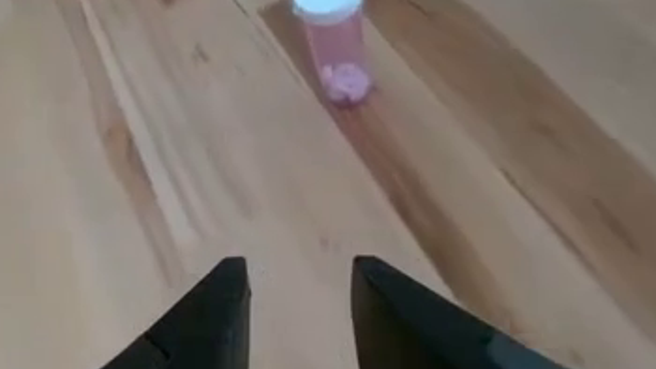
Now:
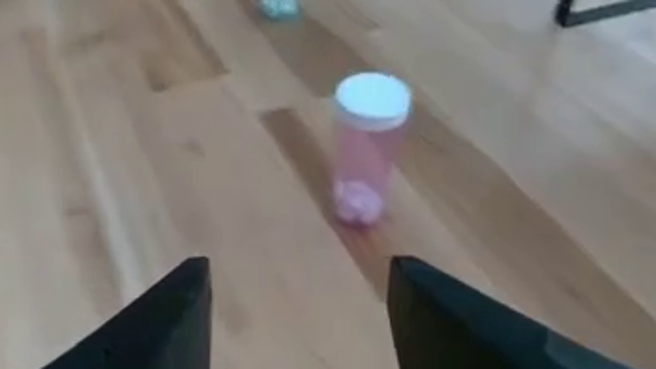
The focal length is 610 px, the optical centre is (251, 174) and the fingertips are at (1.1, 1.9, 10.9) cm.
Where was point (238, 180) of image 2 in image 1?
[243, 80]
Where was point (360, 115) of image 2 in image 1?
[318, 12]
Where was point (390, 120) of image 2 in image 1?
[346, 11]
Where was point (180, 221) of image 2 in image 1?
[199, 130]
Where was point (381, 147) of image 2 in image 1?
[354, 30]
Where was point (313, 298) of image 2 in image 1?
[310, 178]
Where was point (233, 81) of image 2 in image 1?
out of view
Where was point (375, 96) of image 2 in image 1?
out of view
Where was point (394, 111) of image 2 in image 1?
[348, 1]
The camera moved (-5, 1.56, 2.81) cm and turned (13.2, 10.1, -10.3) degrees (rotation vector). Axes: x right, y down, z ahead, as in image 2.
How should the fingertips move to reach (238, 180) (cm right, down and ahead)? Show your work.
Same point in image 1: (243, 80)
Lens distortion: small
With the camera's turn undone = (243, 80) rotated by (-13.2, -10.1, 10.3) degrees = (139, 211)
Parallax in x = 139 - 238 = -99 px
Pixels from centre = 139 - 251 = -112 px
Depth = (focal length * move right - pixels from centre * move ahead) / parallax = (610 * (-5) - (-112) * 2.81) / (-99) = (-3050 - (-314.72)) / (-99) = -2735.28 / (-99) = 27.6 cm
Right of the camera = (x - centre x) * depth / focal length = (238 - 251) * 27.6 / 610 = -0.6 cm
Down from the camera = (y - centre y) * depth / focal length = (180 - 174) * 27.6 / 610 = 0.3 cm
Offset = (right, down, depth) - fingertips = (-0.6, 0.3, 27.6) - (1.1, 1.9, 10.9) = (-1.7, -1.6, 16.7) cm
Between the fingers? no
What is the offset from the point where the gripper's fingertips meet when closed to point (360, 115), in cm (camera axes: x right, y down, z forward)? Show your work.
Same point in image 1: (318, 12)
Lens distortion: small
With the camera's turn undone = (318, 12) rotated by (-13.2, -10.1, 10.3) degrees = (224, 161)
Parallax in x = 224 - 360 = -136 px
Pixels from centre = 224 - 251 = -27 px
Depth = (focal length * move right - pixels from centre * move ahead) / parallax = (610 * (-5) - (-27) * 2.81) / (-136) = (-3050 - (-75.87)) / (-136) = -2974.13 / (-136) = 21.9 cm
Right of the camera = (x - centre x) * depth / focal length = (360 - 251) * 21.9 / 610 = 3.9 cm
Down from the camera = (y - centre y) * depth / focal length = (115 - 174) * 21.9 / 610 = -2.1 cm
Offset = (right, down, depth) - fingertips = (3.9, -2.1, 21.9) - (1.1, 1.9, 10.9) = (2.8, -4.0, 11.0) cm
Between the fingers? no
